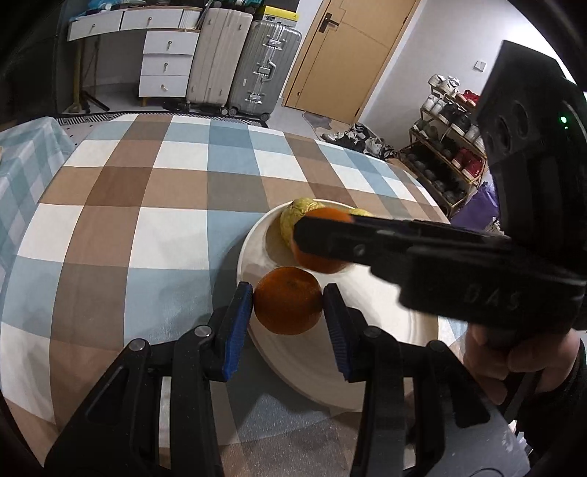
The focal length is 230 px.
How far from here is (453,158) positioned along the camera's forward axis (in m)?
1.394

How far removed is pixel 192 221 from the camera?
0.216m

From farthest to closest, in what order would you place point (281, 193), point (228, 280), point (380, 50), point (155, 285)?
point (380, 50) → point (281, 193) → point (228, 280) → point (155, 285)

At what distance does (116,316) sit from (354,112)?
3232mm

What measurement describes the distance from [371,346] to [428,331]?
0.194 meters

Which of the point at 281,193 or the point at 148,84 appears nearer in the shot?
the point at 281,193

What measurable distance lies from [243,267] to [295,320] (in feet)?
0.264

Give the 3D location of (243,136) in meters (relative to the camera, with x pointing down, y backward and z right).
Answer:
(-0.166, -0.371, -0.078)

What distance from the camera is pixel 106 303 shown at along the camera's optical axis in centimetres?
13.0

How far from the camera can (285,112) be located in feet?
7.256

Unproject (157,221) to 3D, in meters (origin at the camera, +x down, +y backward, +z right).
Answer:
(-0.009, -0.199, -0.130)

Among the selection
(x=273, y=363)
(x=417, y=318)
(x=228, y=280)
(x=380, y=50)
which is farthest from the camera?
(x=380, y=50)

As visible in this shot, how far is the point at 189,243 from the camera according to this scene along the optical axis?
0.652 ft

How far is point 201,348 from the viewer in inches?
2.54

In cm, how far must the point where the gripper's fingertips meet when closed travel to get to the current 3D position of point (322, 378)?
8.7

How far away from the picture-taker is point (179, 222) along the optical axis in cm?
20.9

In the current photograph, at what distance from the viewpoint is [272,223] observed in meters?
0.219

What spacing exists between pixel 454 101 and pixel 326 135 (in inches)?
48.99

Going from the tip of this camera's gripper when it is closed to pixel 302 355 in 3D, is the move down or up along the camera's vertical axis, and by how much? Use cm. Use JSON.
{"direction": "down", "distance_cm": 6.4}

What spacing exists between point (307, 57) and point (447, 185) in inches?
76.88

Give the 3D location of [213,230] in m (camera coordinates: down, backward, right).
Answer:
(0.000, -0.218, -0.074)

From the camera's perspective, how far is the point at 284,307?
0.101 m

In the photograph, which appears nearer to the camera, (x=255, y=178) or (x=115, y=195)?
(x=115, y=195)

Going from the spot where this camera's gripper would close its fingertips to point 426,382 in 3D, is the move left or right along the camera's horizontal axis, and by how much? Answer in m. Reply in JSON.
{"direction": "right", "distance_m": 0.042}

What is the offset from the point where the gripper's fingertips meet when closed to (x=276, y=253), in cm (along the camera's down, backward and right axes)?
(-1.3, -8.2, -1.1)

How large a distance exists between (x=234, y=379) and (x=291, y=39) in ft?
6.095

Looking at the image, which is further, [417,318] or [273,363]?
[417,318]
